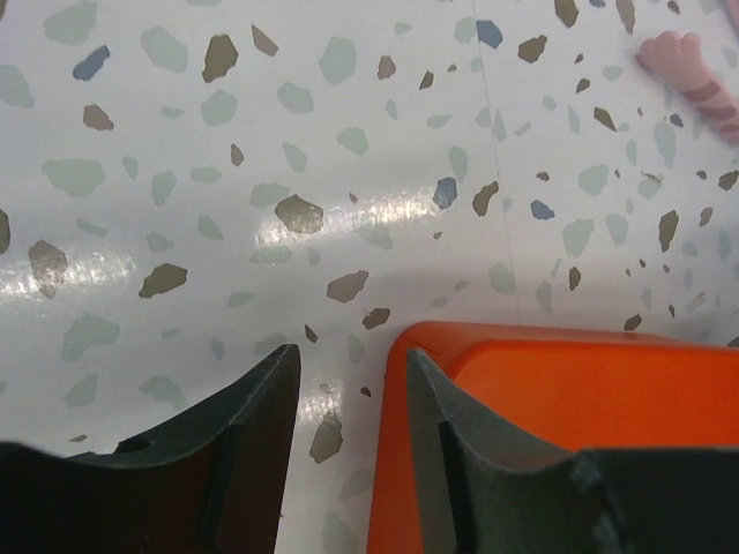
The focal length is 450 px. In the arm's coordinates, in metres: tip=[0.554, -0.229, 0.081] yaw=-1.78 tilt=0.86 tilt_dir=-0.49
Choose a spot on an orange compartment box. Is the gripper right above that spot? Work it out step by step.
Orange compartment box: at (581, 389)
Where the gripper would land: (319, 331)
Offset right in the image ≈ 0.091 m
Offset up in the image ≈ -0.019 m
Image right, in the arm's axes = (cos(yaw), sin(yaw)) = (cos(-1.78), sin(-1.78)) = (-0.208, -0.978)
Image up, in the arm's axes = (-sin(yaw), cos(yaw)) = (0.978, -0.208)
Move = offset right · image right + offset up · image up = 0.091 · (-0.208, -0.978) + (-0.019) · (0.978, -0.208) = (-0.038, -0.085) m
Target = tip + move = (0.554, -0.229) + (-0.038, -0.085) = (0.516, -0.314) m
Length of the move = √((-0.038)² + (-0.085)²) = 0.093 m
Lined up (within 0.02 m)? 0.093 ≥ 0.02, so no
